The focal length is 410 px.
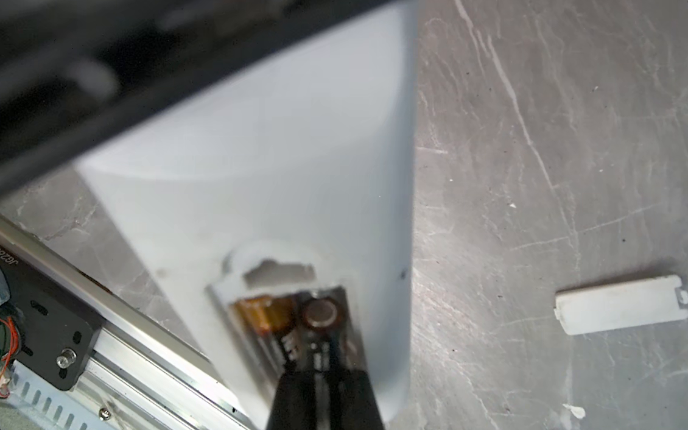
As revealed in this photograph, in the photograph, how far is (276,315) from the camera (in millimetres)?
83

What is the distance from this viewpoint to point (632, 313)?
0.766ft

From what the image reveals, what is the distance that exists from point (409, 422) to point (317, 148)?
0.278m

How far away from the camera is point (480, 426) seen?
283 millimetres

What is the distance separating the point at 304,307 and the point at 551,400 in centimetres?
24.0

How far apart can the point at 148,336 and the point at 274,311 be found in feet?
0.893

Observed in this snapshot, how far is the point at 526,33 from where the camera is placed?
0.203 m

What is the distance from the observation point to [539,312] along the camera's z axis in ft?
0.823

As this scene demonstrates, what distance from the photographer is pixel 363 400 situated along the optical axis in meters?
0.086

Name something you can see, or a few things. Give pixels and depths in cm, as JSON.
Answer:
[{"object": "bench", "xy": [682, 89], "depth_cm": 20.0}]

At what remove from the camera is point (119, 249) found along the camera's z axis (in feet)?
0.953

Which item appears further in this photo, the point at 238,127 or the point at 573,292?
the point at 573,292

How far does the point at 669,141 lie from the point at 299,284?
22.6 cm

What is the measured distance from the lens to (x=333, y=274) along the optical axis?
0.070 meters

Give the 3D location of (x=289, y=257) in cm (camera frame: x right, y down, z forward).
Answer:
(-0.9, 0.6, 6.6)

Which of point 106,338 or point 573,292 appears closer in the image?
point 573,292

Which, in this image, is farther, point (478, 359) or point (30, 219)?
point (30, 219)

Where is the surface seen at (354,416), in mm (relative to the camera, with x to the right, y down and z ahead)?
(2, 35, 83)
